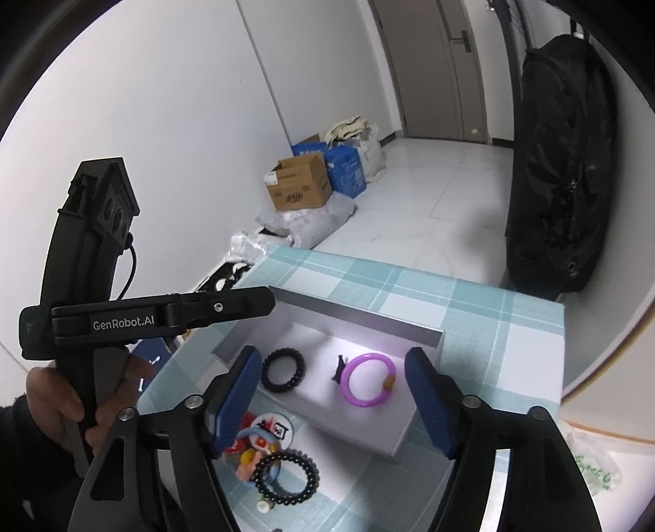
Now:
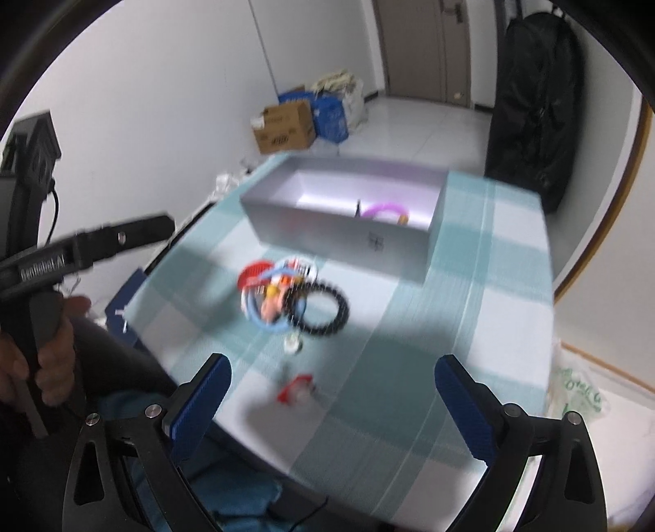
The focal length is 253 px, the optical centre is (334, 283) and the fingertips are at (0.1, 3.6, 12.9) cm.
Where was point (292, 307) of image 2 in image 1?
[263, 476]
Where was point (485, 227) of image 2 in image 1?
[494, 359]
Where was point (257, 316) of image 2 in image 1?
[235, 473]
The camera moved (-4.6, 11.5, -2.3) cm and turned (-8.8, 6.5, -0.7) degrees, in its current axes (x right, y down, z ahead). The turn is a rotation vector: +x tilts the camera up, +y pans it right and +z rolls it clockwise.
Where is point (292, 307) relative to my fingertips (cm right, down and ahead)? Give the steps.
In image 1: (263, 476)
Lens distortion: too large to triangulate
Depth ≈ 19.2 cm
Right of the camera = (x − centre x) × depth ÷ focal length = (292 − 334) × 19.2 ÷ 253 = -3.2 cm
Down from the camera = (y − centre y) × depth ÷ focal length = (307 − 283) × 19.2 ÷ 253 = 1.8 cm
From the fingertips = (right, down, depth) − fingertips = (-3.2, 1.8, 19.2) − (0.1, 3.6, 12.9) = (-3.3, -1.8, 6.3) cm
If I closed now, would that point be between the fingertips? no
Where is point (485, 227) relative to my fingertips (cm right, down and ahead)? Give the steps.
In image 1: (494, 359)
Lens distortion: too large to triangulate
Depth ≈ 23.1 cm
Right of the camera ≈ 16.1 cm
Down from the camera ≈ -6.0 cm
From the fingertips = (right, down, depth) − fingertips = (16.1, -6.0, 23.1) − (0.1, 3.6, 12.9) = (16.0, -9.6, 10.2) cm
If I closed now, would that point be between the fingertips? no
